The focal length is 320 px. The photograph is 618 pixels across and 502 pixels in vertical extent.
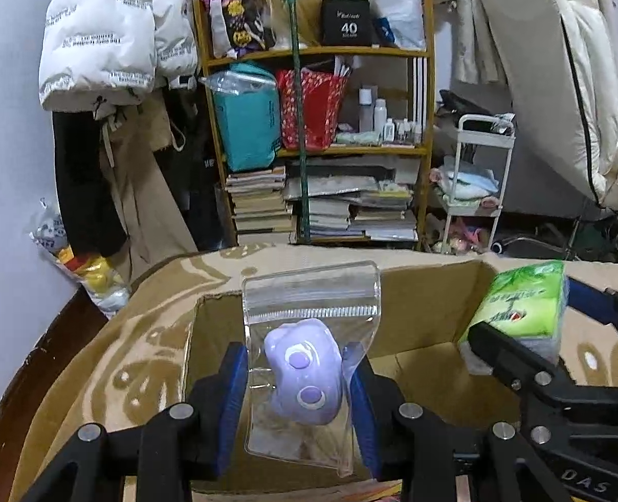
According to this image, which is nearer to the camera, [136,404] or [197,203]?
[136,404]

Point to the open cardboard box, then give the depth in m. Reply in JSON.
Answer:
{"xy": [422, 289], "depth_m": 0.252}

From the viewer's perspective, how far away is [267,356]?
0.109 metres

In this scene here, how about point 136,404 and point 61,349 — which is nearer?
point 136,404

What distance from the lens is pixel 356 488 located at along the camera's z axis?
4.91 inches

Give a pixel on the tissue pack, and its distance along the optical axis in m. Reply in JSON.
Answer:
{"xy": [522, 305], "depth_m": 0.133}

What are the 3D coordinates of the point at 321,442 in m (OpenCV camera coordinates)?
(0.006, 0.074, 0.107)

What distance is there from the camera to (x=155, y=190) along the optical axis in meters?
0.897

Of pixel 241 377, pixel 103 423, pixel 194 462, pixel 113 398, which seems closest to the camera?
pixel 194 462

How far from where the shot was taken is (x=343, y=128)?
1.059 m

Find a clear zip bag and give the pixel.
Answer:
(300,305)

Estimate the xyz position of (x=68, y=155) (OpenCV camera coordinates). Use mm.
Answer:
(-667, -283, 666)

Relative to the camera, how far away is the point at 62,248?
0.767 m

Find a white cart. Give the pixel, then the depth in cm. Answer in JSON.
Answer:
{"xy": [478, 182], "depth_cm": 88.9}

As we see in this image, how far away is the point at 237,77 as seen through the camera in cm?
79.7

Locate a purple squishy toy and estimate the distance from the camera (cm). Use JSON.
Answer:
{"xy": [305, 379], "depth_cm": 10.4}

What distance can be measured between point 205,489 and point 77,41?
30.24 inches

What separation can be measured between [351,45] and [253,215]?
64.5cm

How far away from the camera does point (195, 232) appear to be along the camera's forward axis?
3.496ft

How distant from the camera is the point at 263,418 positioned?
11.0 centimetres

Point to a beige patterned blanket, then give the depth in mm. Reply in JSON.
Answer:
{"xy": [136, 336], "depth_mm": 359}

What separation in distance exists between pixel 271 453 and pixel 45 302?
1.145 metres

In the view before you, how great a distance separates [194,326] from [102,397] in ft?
0.699
